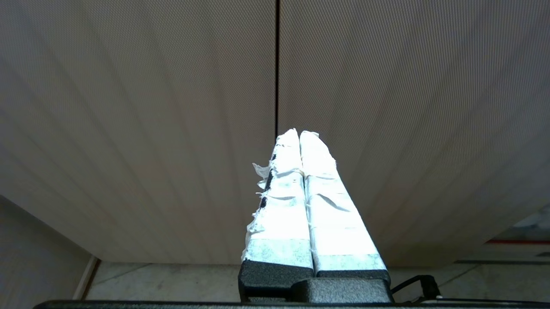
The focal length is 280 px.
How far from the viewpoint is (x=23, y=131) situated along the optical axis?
1.025 ft

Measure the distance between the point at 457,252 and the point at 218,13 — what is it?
67.0 centimetres

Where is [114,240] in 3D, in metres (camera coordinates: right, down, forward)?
(-0.329, 0.163, 0.568)

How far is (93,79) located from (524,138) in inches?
17.58

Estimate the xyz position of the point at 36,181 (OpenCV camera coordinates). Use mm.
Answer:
(-341, 31, 396)

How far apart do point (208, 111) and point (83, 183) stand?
251 mm

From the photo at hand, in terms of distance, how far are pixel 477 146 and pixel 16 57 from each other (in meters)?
0.464

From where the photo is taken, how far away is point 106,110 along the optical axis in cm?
28.4

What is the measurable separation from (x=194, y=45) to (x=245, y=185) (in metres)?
0.210

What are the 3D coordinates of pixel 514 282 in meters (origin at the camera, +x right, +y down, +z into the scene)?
(0.604, 0.310, 0.710)

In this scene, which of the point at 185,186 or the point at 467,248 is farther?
the point at 467,248

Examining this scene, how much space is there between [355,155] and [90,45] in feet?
0.923

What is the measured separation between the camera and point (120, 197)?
42.5 cm

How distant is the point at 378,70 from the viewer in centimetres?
23.9

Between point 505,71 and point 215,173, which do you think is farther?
point 215,173

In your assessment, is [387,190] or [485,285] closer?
[387,190]

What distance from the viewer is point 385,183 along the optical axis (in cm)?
38.1

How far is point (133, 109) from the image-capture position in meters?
0.281

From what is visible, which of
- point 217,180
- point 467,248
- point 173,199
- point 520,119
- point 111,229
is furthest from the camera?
point 467,248

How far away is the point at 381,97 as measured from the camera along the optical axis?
0.860 ft

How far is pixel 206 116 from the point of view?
28.6 centimetres

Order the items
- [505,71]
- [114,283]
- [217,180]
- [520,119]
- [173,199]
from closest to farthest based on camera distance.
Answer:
[505,71]
[520,119]
[217,180]
[173,199]
[114,283]

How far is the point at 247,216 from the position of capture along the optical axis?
468 mm
